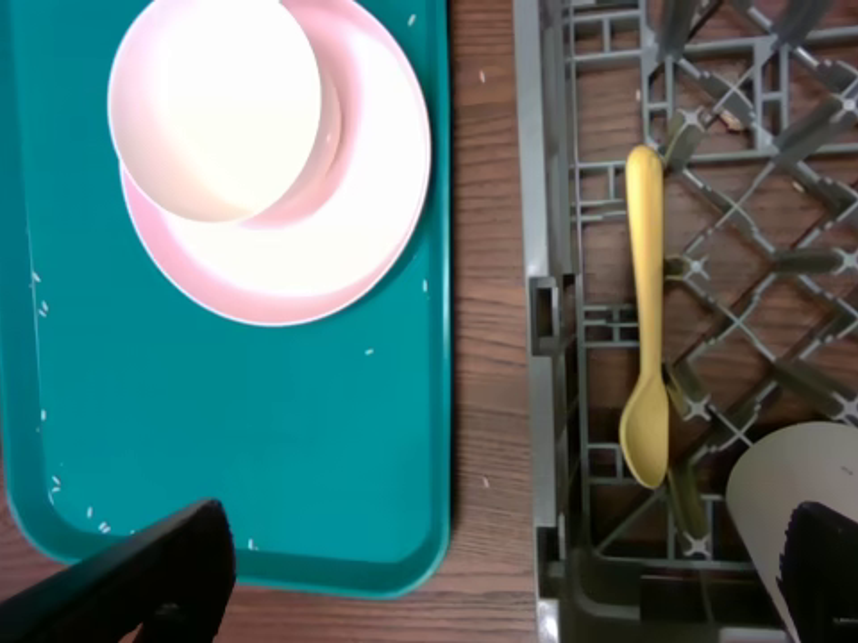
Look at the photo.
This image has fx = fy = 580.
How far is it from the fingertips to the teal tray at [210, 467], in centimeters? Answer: 33.0 cm away.
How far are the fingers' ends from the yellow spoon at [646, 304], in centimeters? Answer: The fingertips are 17.9 cm from the yellow spoon at [646, 304].
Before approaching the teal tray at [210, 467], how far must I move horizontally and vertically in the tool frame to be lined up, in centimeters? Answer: In the end effector's frame, pointing the fingers straight at the teal tray at [210, 467] calls for a shift of 18.7 cm left and 16.4 cm down.
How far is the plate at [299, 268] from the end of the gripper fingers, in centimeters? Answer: Looks like 27.5 cm.
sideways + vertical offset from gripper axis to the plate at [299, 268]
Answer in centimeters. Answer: To center the plate at [299, 268] on the tool axis, the gripper moves 12.1 cm left and 4.1 cm down.
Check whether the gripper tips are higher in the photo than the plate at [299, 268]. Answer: No.
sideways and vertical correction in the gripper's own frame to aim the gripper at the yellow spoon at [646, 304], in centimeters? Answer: The alignment correction needed for the yellow spoon at [646, 304] in the gripper's own frame is 6.1 cm right and 3.0 cm down.
